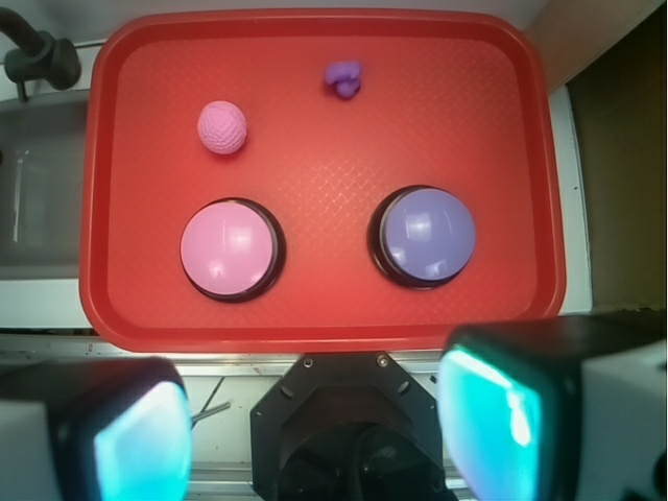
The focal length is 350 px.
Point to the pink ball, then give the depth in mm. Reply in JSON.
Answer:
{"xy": [221, 127], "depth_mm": 275}

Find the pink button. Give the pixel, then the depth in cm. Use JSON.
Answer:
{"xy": [231, 252], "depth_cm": 26.3}

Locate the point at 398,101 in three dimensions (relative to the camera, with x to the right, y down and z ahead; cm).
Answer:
(7.2, -13.7, 30.4)

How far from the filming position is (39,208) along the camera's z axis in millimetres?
306

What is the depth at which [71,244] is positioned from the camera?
30.4cm

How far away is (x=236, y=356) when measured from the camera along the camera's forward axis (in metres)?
0.291

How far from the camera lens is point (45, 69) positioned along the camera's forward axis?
0.928ft

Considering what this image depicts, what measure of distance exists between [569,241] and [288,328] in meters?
0.269

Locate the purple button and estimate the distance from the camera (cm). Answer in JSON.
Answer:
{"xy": [427, 236], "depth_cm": 26.5}

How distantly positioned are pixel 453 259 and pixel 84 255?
30.2cm

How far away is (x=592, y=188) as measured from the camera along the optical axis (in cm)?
30.3

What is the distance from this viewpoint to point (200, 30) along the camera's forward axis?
301 millimetres

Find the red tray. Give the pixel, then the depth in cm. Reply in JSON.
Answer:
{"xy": [314, 329], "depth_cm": 28.6}

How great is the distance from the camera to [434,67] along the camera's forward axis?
30.7 centimetres

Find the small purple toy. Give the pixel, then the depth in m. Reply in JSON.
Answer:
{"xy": [343, 78], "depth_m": 0.283}

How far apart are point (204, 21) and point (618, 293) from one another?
0.440m

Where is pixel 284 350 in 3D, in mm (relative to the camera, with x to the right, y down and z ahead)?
(-26, 76, 277)

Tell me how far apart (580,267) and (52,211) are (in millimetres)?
496

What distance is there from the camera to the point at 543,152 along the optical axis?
29.1 cm
